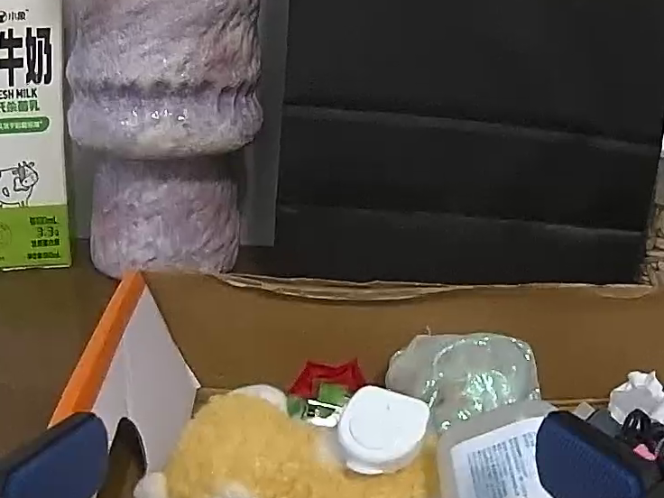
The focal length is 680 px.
Which is longer when measured in real life, the white ribbed plastic screw cap at column 381, row 422 or the milk carton at column 14, row 44?
the milk carton

With the white ribbed plastic screw cap at column 381, row 422 as the goal, is the required motion of the milk carton at column 14, row 44 to the left or to the right in the image?
right

The white ribbed plastic screw cap at column 381, row 422 is fixed in place. Closer to the camera or farther from it: which way does the milk carton at column 14, row 44 have to go to reach it?
closer

Answer farther or closer: relative to the camera, which way must the milk carton at column 14, row 44 move to reach the yellow plush toy?
closer

The yellow plush toy is where the white ribbed plastic screw cap at column 381, row 422 has to end up. Which way does it move, left or right?
left

Tell me whether the milk carton at column 14, row 44 needs to go down or up in the image to reach the white ribbed plastic screw cap at column 381, row 422.
down

The milk carton at column 14, row 44 doesn't move. Which direction in the frame, up or down, does the yellow plush toy have to travel to reach it?
up

